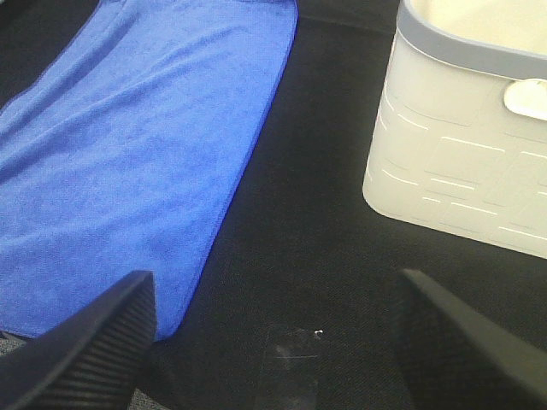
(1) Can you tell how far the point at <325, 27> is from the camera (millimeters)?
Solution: Close to 651 millimeters.
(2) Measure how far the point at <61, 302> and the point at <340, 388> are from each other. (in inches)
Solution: roughly 9.3 inches
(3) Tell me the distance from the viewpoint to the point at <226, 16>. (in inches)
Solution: Approximately 25.6 inches.
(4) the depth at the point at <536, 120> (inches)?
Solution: The camera is 11.6 inches from the point at <536, 120>.
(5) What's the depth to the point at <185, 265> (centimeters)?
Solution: Looks like 38.6 centimeters.
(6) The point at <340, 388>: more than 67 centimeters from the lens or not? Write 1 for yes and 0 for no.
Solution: 0
